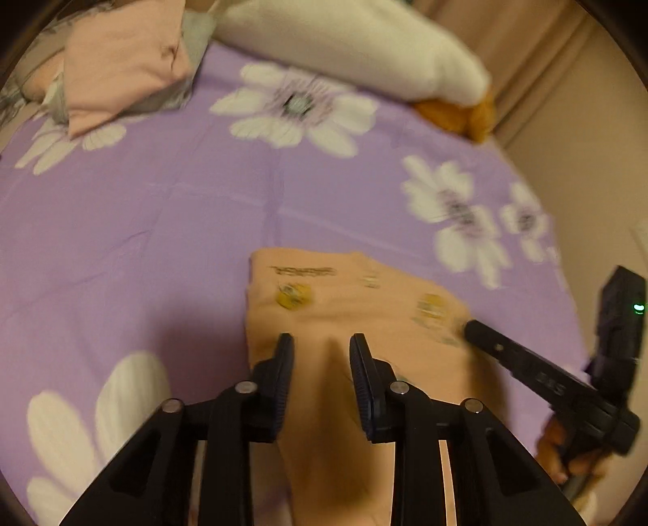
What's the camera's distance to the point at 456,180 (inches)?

15.7

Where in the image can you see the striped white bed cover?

not found

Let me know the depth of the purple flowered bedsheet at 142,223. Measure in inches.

5.9

